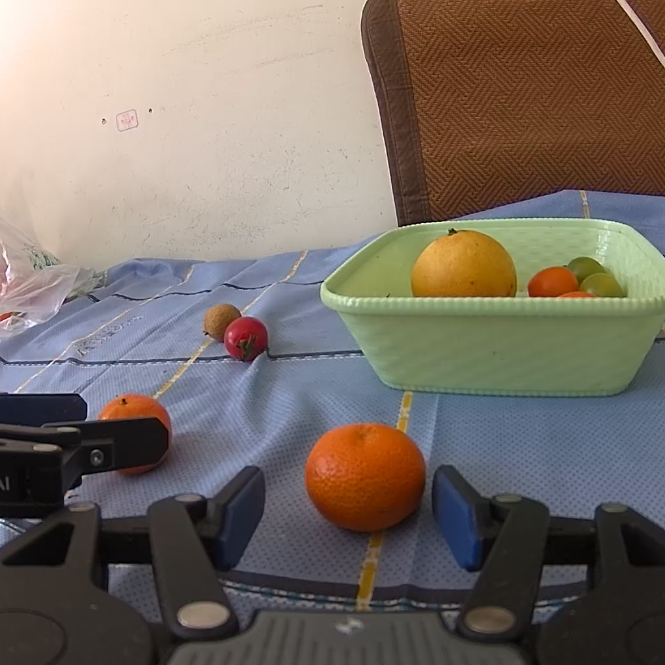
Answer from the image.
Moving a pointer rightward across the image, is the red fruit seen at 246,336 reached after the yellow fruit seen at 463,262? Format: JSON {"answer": "no"}
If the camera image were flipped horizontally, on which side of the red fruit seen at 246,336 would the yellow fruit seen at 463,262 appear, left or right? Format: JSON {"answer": "left"}
